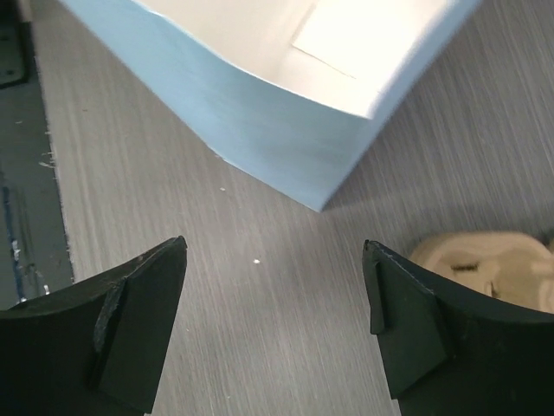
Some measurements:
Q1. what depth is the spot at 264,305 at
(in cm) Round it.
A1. 33

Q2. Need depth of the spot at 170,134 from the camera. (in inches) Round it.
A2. 14

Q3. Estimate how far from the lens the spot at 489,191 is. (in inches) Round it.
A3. 13

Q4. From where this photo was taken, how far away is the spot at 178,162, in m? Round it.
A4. 0.35

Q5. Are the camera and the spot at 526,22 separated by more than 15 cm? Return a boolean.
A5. True

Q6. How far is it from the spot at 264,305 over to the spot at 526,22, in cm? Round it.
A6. 39

